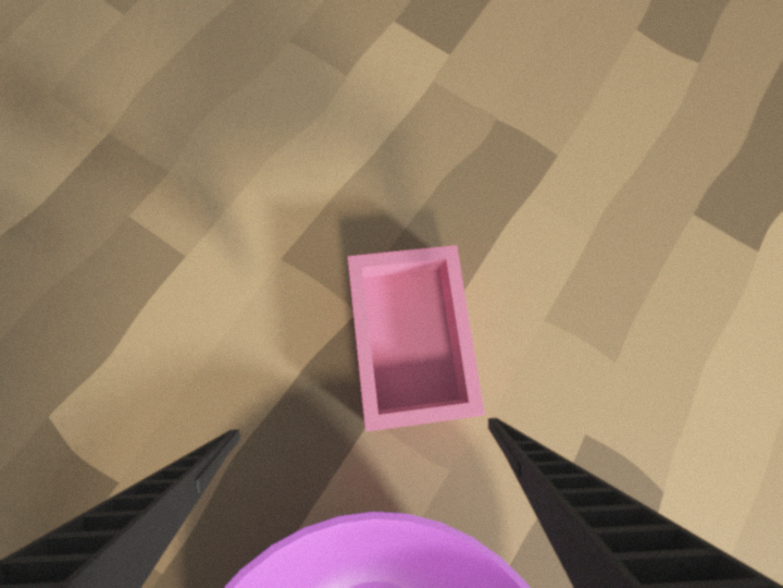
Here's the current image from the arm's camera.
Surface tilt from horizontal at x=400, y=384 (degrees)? 0
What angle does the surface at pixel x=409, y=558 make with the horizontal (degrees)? 37
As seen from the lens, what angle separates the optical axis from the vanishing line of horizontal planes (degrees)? 78
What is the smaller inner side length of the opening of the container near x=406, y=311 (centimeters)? 5
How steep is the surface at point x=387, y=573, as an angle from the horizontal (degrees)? 10
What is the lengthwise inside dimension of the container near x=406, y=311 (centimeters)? 8
